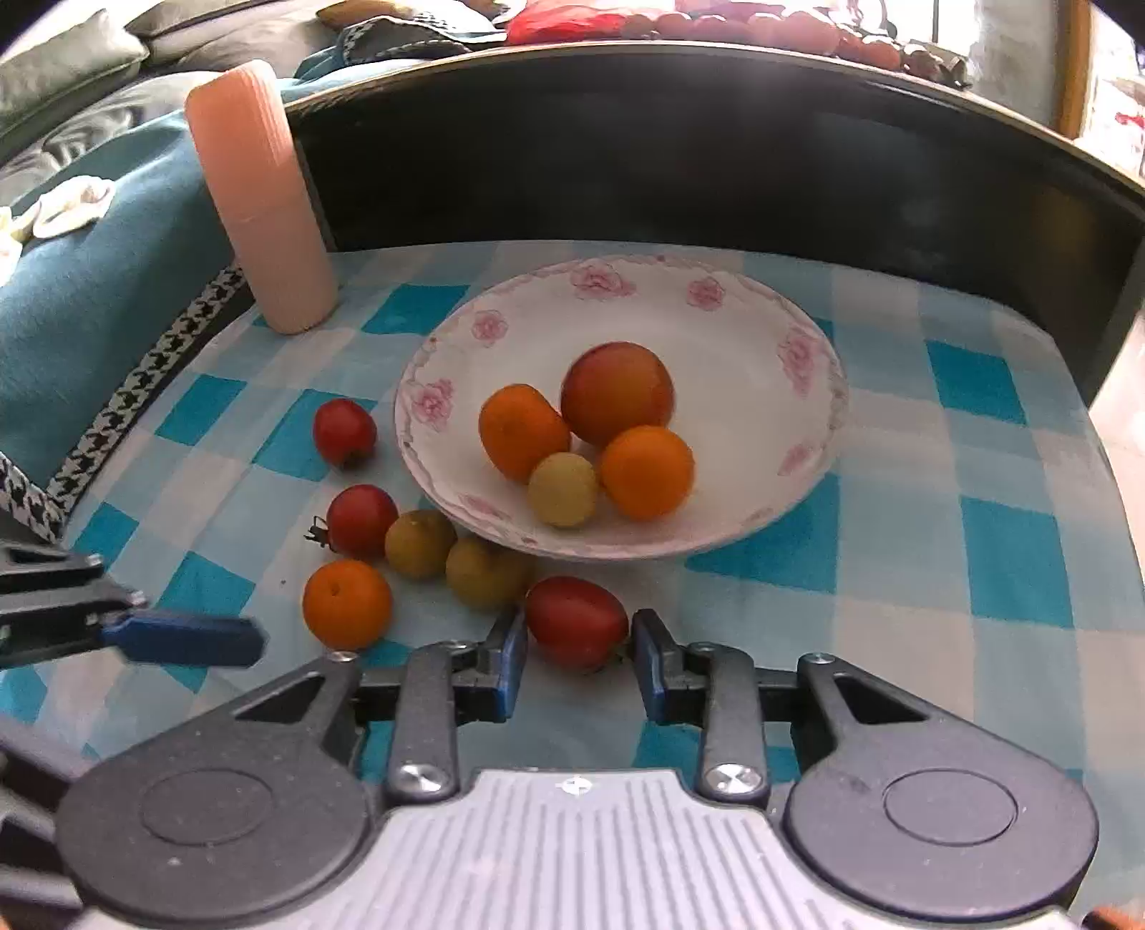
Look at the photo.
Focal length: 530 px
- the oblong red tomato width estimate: 1 inch.
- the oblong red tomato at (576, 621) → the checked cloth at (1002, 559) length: 7 inches.
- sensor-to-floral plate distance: 8 inches.
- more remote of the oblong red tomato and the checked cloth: The checked cloth.
